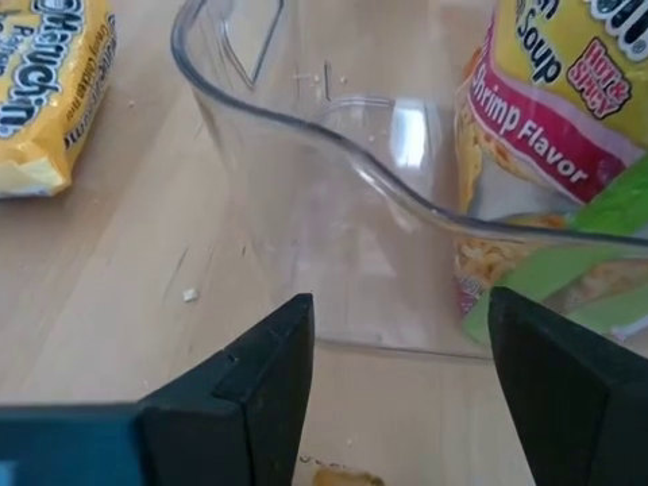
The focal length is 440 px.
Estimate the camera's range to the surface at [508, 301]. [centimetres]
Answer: In camera coordinates, the surface at [508, 301] has a depth of 9.7 cm.
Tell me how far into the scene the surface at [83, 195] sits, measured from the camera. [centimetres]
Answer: Seen from the camera, the surface at [83, 195] lies at a depth of 19.9 cm.
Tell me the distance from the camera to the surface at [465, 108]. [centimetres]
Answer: The picture puts the surface at [465, 108] at a depth of 17.3 cm.
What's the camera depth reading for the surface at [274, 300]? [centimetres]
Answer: The surface at [274, 300] is at a depth of 16.7 cm.
